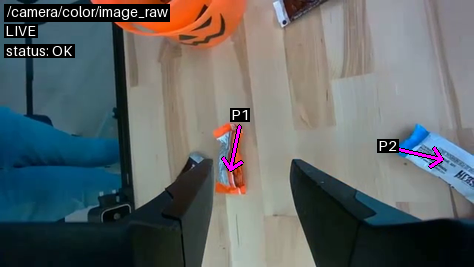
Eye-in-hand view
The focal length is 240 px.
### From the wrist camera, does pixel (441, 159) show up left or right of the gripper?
Right.

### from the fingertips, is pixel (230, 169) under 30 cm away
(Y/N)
Y.

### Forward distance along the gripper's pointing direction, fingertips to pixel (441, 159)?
~8.9 cm.

